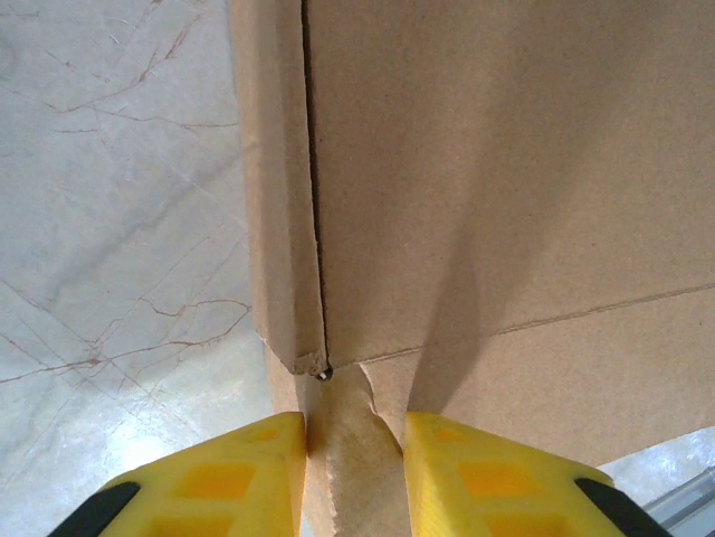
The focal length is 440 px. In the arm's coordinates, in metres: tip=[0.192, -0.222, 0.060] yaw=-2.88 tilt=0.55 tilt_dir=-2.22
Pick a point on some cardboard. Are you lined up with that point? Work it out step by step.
Cardboard: pixel (483, 215)
Spot straight below the gripper: (354, 436)
Error right in the picture ≈ 0.024 m
Error up in the picture ≈ 0.045 m
Picture right, in the arm's axes = (cos(yaw), sin(yaw)) = (cos(-2.88), sin(-2.88)) = (-0.966, -0.259)
Picture up, in the arm's axes = (-sin(yaw), cos(yaw)) = (0.259, -0.966)
Move = error right × picture right + error up × picture up = 0.024 × (-0.966, -0.259) + 0.045 × (0.259, -0.966) = (-0.012, -0.050) m
New position = tip + move = (0.192, -0.222) + (-0.012, -0.050) = (0.180, -0.272) m
Distance to move = √((-0.012)² + (-0.050)²) = 0.051 m
Lined up (within 0.02 m)? 0.051 ≥ 0.02, so no
